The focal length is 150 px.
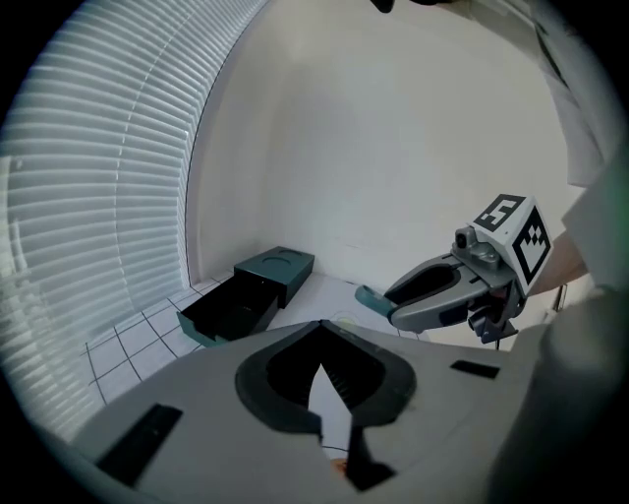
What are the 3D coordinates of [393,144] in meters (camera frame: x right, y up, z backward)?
(0.254, 0.348, -0.391)

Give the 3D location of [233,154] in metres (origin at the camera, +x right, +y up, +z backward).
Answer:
(-0.233, 0.273, -0.344)

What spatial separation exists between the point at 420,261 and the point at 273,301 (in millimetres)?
475

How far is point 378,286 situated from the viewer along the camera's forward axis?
1.619ft

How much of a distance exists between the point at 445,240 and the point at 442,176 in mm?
217

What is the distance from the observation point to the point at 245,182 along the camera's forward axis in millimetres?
426

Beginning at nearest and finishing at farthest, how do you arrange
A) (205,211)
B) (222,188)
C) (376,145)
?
(205,211)
(222,188)
(376,145)

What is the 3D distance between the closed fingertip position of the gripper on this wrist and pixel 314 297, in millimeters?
285

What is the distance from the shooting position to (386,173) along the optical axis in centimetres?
41.8

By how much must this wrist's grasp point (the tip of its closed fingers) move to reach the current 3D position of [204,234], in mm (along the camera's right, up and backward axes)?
(-291, 94, -217)

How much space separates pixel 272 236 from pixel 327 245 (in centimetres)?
21.1

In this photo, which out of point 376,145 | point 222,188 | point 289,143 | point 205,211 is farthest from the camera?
point 289,143

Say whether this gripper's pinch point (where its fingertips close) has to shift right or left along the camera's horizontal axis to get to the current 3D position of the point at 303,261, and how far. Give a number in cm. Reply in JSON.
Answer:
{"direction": "left", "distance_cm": 4.6}

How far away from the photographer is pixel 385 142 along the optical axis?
0.40 meters

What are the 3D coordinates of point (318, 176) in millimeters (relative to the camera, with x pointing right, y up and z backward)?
(11, 249, -467)

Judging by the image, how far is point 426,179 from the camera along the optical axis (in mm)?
391

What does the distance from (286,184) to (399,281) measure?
472mm

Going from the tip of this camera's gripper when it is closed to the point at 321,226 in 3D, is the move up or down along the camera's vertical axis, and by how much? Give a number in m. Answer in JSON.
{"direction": "up", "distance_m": 0.135}

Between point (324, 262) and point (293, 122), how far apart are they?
20.84 inches

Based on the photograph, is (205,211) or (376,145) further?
(376,145)

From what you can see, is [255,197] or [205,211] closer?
[205,211]

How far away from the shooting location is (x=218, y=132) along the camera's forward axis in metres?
0.27

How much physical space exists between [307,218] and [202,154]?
35.6 centimetres

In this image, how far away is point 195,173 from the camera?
25.9 centimetres

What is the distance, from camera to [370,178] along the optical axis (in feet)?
1.42

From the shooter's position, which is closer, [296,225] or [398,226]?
[398,226]

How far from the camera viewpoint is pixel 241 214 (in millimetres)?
446
